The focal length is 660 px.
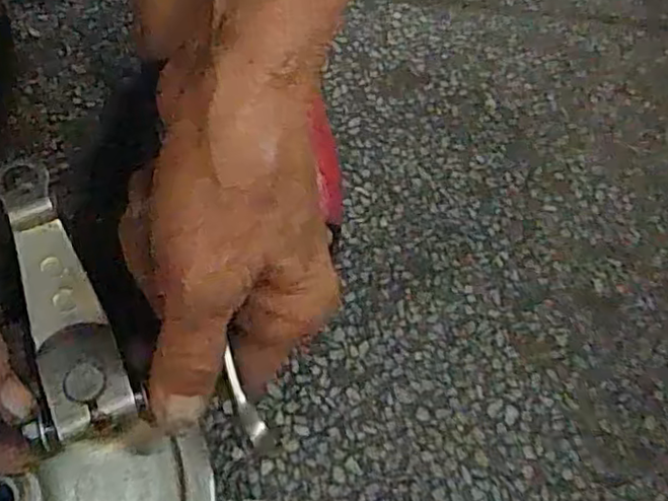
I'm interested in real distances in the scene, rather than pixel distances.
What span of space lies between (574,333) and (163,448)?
19.7cm

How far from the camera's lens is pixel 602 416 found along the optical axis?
311 millimetres

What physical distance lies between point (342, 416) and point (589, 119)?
0.742ft

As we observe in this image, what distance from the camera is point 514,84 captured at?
396 mm

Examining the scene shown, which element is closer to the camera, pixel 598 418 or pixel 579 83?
pixel 598 418

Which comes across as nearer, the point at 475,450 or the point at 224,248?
the point at 224,248

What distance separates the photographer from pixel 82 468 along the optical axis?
222 mm

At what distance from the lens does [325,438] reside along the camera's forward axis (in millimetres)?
289

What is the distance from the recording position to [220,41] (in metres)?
0.176

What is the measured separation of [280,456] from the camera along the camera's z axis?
0.928 feet

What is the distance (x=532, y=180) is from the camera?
1.204 feet

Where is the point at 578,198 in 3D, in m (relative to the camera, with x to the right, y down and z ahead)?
(0.128, -0.029, 0.362)

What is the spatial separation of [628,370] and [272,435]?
0.541 feet

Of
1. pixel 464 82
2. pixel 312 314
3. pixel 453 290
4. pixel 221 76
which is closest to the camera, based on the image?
pixel 221 76

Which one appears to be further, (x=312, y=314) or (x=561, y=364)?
(x=561, y=364)

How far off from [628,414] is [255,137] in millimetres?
226

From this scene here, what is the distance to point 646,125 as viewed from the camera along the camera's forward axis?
1.291 ft

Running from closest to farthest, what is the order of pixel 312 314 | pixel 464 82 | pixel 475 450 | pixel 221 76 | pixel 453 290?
pixel 221 76
pixel 312 314
pixel 475 450
pixel 453 290
pixel 464 82

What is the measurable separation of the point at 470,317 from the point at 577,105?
0.515ft

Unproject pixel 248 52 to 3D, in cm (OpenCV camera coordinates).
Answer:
(-2.4, -5.5, 17.4)

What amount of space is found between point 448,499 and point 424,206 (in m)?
0.138

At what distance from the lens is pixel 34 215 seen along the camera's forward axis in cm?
22.5

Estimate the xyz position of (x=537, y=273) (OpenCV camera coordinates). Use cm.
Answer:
(9.8, 0.9, 33.8)
